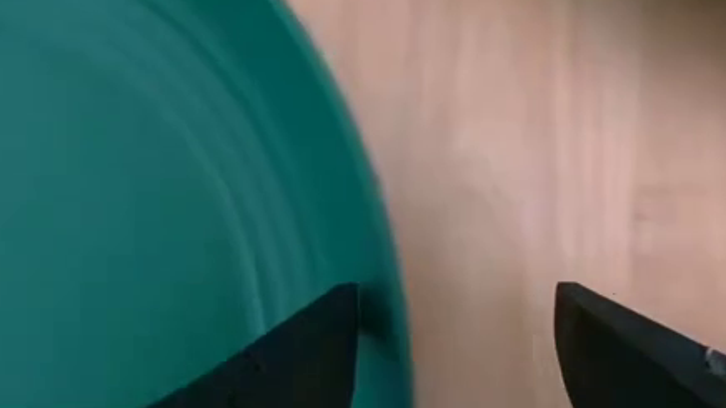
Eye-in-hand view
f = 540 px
more remote of the spot at (x=698, y=355) and the spot at (x=606, y=273): spot at (x=606, y=273)
camera-to-spot at (x=363, y=312) distance (cm): 12.5
d(the spot at (x=606, y=273), the spot at (x=698, y=355)) (cm): 6.1
the spot at (x=725, y=320) z-depth (cm): 12.5
distance camera to the spot at (x=668, y=110) (cm): 13.1
the spot at (x=430, y=54) camera range (cm): 13.7
distance camera to the spot at (x=268, y=7) (cm): 13.6
